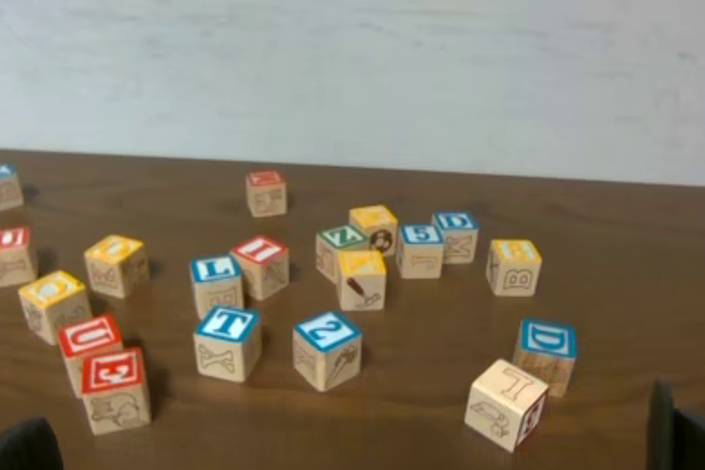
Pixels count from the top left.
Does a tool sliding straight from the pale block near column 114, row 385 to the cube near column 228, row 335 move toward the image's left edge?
no

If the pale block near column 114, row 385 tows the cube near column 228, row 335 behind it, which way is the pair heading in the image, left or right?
left

